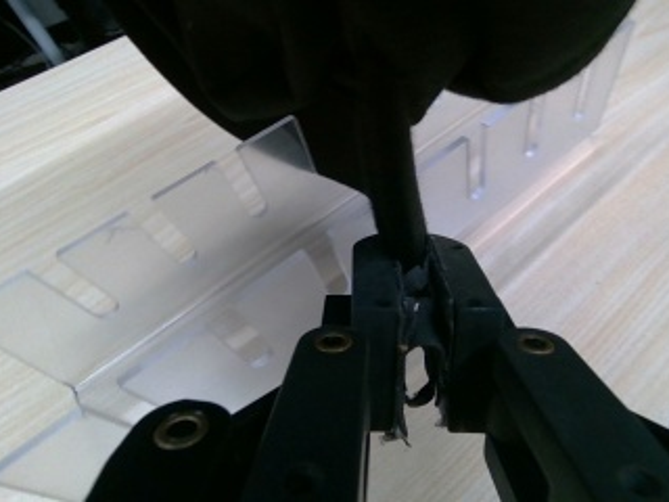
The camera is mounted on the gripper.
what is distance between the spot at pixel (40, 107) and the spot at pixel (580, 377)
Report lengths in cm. 43.1 centimeters
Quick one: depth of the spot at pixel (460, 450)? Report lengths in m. 0.170 meters
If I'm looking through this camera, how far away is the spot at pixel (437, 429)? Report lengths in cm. 17.6 centimeters
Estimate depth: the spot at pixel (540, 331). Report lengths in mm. 74 millimeters
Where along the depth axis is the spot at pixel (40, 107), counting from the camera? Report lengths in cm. 37.5 centimeters
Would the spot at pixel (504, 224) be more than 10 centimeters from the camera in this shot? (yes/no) Yes
